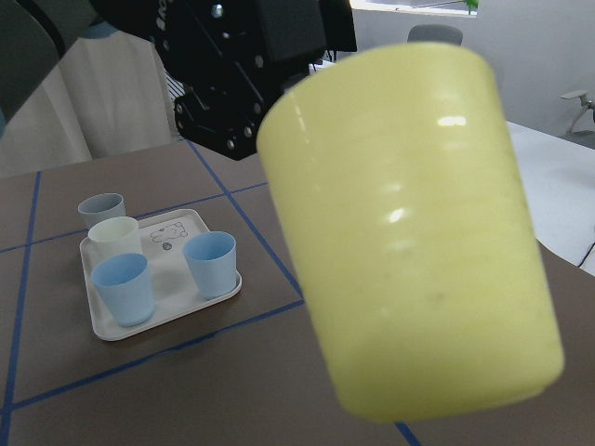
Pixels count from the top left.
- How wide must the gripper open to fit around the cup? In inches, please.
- That'd be about 3.1 inches.
